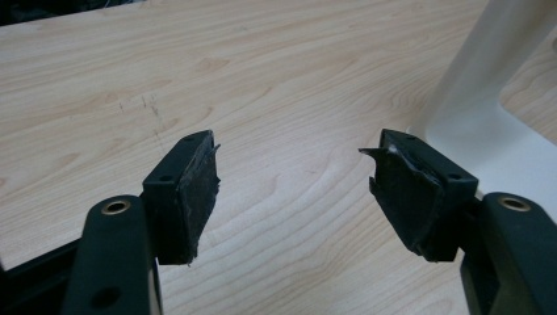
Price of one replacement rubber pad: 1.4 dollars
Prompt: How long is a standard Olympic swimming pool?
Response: 50 metres

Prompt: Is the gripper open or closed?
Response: The gripper is open.

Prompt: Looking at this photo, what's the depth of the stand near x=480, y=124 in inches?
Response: 10.1 inches from the camera.

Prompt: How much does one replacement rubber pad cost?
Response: 1.4 dollars

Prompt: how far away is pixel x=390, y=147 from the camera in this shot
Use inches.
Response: 4.0 inches, roughly.

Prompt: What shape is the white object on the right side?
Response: Smooth and curved

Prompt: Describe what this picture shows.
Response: Two black gripper fingers with worn pads are held above a light wood-grain surface, with part of a smooth white object at the right.

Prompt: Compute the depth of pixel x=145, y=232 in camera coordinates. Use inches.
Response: 2.6 inches from the camera.

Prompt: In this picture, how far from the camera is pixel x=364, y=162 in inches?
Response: About 9.5 inches from the camera.

